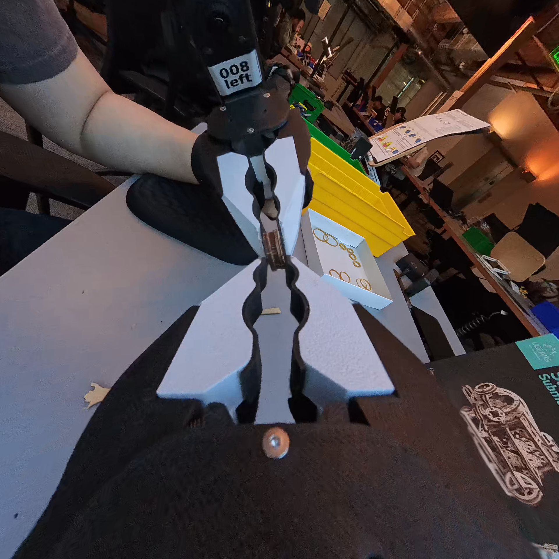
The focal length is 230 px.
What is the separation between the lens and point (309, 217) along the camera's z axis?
1.514 ft

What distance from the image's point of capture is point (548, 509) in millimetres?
232

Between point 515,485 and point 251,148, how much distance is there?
1.445 ft

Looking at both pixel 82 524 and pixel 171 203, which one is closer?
pixel 82 524

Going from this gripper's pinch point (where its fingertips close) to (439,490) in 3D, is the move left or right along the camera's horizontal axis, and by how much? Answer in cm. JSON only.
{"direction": "right", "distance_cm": 3.1}

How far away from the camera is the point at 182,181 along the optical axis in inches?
12.93

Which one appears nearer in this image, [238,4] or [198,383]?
[198,383]

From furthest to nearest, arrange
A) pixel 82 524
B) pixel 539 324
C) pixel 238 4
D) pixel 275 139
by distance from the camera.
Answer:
pixel 539 324 > pixel 275 139 > pixel 238 4 > pixel 82 524

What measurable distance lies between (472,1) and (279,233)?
5.699m

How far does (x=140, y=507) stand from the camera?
4.2 centimetres

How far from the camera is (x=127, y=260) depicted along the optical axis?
9.58 inches

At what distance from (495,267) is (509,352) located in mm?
2032

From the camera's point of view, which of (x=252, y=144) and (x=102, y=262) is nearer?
(x=252, y=144)

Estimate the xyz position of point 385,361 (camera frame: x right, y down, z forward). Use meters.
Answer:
(0.033, 0.025, 0.072)

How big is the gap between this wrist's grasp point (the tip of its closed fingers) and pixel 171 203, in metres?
0.218

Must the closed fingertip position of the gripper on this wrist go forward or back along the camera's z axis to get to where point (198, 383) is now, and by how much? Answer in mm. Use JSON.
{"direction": "back", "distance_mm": 87}

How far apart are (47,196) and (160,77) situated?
2.476ft

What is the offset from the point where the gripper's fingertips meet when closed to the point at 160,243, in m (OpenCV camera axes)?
(-0.139, -0.030, 0.126)

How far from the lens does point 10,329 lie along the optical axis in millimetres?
165

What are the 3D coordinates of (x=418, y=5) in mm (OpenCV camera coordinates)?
(2849, -5606, 4796)

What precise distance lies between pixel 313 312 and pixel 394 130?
4.750 ft

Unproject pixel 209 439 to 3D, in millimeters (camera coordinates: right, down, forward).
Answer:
(-15, 35, 51)

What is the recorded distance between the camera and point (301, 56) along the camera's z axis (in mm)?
3525

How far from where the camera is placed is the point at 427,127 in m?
1.058

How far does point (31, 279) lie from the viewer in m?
0.189

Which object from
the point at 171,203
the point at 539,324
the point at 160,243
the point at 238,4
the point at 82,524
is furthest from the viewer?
the point at 539,324

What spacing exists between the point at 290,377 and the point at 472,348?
2.817m
